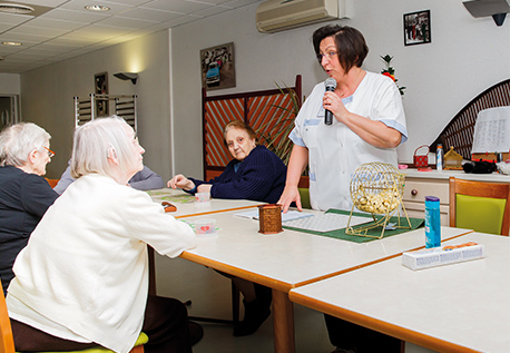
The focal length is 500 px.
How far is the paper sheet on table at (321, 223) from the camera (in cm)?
208.6
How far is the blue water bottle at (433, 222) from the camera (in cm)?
155.8
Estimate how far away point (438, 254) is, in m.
1.413
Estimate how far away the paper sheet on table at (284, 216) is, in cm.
232.2
